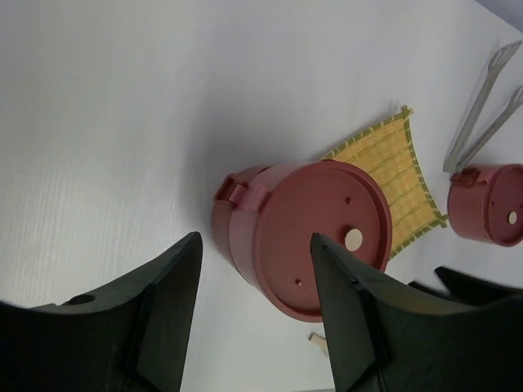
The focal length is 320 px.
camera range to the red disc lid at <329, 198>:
28.6 cm
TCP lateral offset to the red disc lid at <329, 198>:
right: 6.1 cm
